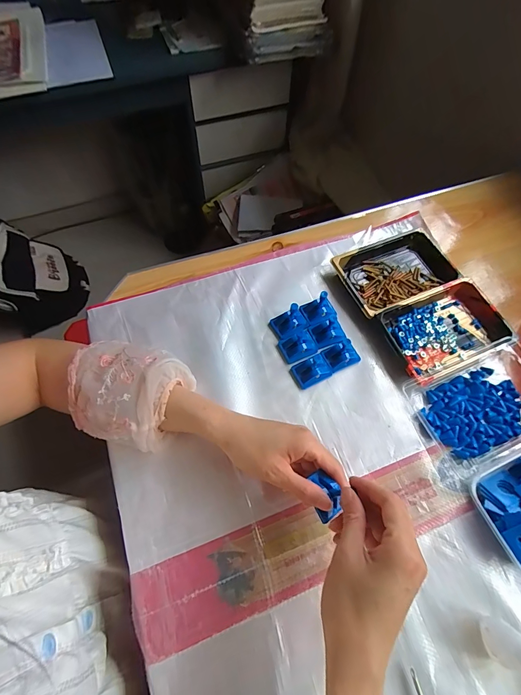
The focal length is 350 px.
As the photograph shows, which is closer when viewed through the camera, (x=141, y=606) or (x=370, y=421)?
(x=141, y=606)

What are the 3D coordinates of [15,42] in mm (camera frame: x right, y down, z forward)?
(-599, -744, 859)

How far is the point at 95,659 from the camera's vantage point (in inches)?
12.81

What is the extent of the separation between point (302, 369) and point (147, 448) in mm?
203

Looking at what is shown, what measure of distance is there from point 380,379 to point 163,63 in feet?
3.125

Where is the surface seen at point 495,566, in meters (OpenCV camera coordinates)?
(0.243, 0.226, 0.363)

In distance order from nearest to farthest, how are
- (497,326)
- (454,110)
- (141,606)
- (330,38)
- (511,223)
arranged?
(141,606), (497,326), (511,223), (330,38), (454,110)

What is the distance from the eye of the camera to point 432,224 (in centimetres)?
58.9

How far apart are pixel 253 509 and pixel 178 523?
0.081 m

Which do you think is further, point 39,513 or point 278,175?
point 278,175

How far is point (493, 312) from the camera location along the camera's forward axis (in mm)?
492

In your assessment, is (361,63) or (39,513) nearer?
(39,513)

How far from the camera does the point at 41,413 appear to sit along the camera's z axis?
2.690 ft

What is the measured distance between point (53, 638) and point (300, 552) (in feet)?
0.729

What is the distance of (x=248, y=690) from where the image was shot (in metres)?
0.312

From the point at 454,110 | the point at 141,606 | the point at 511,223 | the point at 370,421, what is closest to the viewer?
the point at 141,606

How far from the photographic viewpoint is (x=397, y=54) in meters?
1.131

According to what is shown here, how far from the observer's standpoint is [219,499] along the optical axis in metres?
0.383

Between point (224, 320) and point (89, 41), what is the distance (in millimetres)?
914

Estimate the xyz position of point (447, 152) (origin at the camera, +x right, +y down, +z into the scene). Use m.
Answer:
(0.711, -0.741, 1.336)

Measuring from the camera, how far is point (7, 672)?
0.232 meters

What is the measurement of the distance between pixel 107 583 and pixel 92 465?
0.493m

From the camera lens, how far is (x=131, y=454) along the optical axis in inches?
15.65
